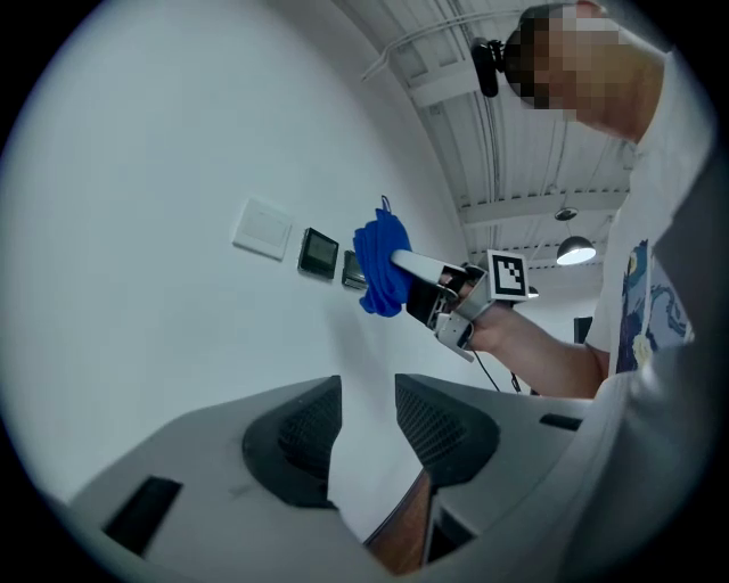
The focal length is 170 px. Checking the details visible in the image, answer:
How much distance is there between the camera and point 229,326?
0.685 ft

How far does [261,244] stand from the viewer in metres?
0.25

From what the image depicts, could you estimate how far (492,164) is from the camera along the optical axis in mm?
1411

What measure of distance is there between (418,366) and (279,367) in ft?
2.17

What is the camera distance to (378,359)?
0.50 m

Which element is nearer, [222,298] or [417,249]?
[222,298]

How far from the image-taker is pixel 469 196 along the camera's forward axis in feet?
6.61

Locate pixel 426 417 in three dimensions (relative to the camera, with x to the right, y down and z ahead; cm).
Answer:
(2.9, 6.0, 6.8)

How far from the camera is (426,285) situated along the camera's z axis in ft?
0.80

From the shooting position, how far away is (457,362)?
1.65 m

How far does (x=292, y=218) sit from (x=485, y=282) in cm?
33.9

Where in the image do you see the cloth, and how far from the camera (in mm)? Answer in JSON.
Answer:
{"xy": [382, 268], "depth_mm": 236}

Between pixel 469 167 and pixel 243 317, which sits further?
pixel 469 167

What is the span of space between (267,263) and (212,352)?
161 millimetres

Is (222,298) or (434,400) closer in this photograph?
(434,400)

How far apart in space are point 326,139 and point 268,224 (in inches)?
12.65

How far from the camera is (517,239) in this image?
2.73 metres

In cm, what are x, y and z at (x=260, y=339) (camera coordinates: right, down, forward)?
(-17.0, 7.9, 24.5)
